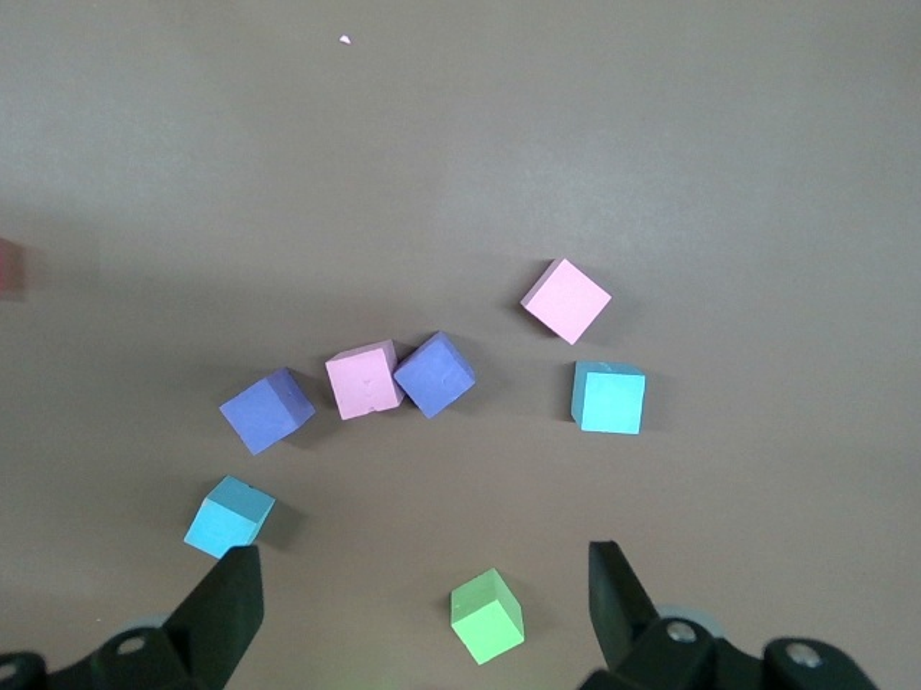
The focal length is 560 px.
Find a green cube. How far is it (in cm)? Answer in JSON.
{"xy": [487, 624], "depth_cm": 60.2}
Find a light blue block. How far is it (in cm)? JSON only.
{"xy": [609, 388], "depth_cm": 55.0}
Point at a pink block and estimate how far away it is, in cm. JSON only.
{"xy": [564, 298], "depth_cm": 53.0}
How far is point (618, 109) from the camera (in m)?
0.56
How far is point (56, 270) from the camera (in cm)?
60.0
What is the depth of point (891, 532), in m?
0.63
